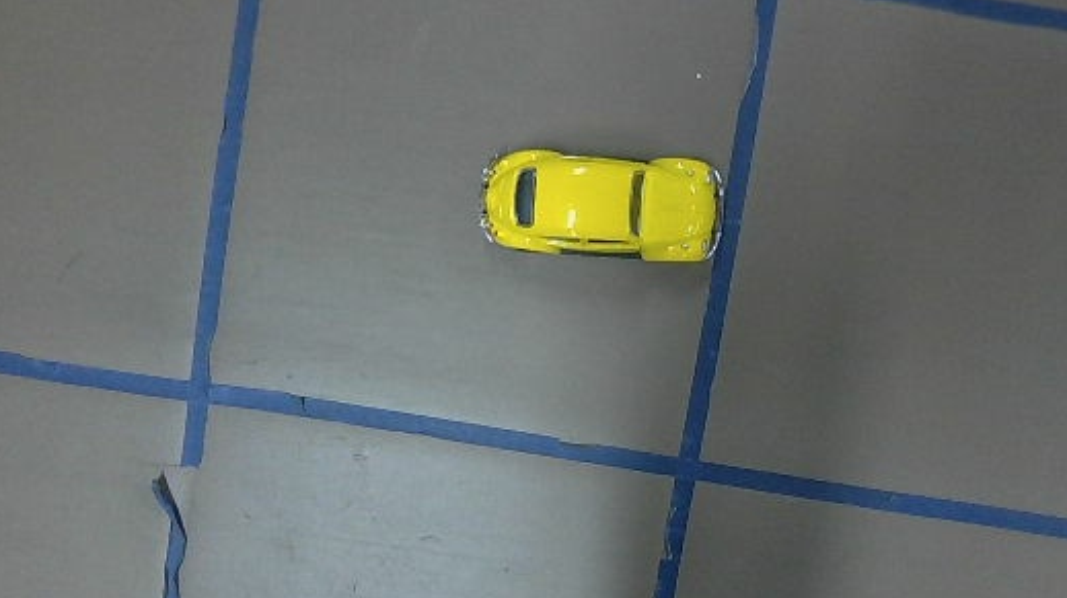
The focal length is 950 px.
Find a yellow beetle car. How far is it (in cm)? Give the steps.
Position in the image: (549, 204)
Edges: (481, 198), (719, 212)
Span in the image = √((719 − 481)² + (212 − 198)²) = 238 px
True span ≈ 11.0 cm
Distance from the camera = focal length × true span / span in the image = 950 × 11.0 / 238 = 43.9 cm
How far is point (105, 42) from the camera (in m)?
0.452
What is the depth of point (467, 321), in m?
0.463
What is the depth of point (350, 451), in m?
0.469
